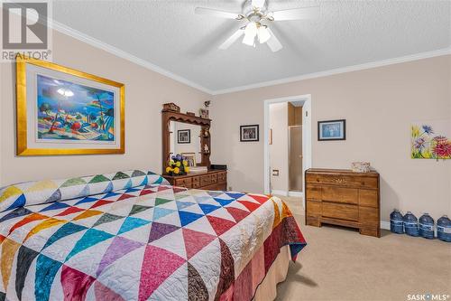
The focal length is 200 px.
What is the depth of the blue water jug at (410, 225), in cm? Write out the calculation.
Edge pixels: (409, 211), (411, 236)
Physical size: about 33.9 cm
Apparent size = sqrt((411 - 409)^2 + (236 - 211)^2) = 25 px
Depth = focal length * physical size / apparent size = 200 * 33.9 / 25 = 271.2 cm
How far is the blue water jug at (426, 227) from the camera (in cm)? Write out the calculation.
Edge pixels: (426, 213), (427, 238)
Physical size: about 34.5 cm
Apparent size = sqrt((427 - 426)^2 + (238 - 213)^2) = 25 px
Depth = focal length * physical size / apparent size = 200 * 34.5 / 25 = 276.0 cm
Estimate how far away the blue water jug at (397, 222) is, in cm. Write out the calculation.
Edge pixels: (395, 208), (397, 233)
Physical size: about 35.3 cm
Apparent size = sqrt((397 - 395)^2 + (233 - 208)^2) = 25 px
Depth = focal length * physical size / apparent size = 200 * 35.3 / 25 = 282.4 cm
